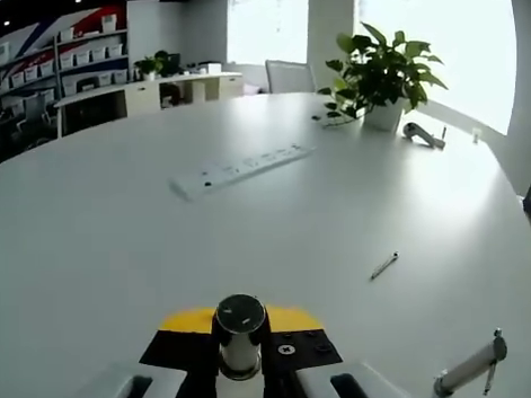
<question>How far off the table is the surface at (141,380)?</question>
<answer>~9.8 cm.</answer>
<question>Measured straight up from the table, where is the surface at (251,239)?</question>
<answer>~0.0 cm.</answer>
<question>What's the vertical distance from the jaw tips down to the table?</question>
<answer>~5.7 cm.</answer>
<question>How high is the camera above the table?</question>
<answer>~17.1 cm.</answer>
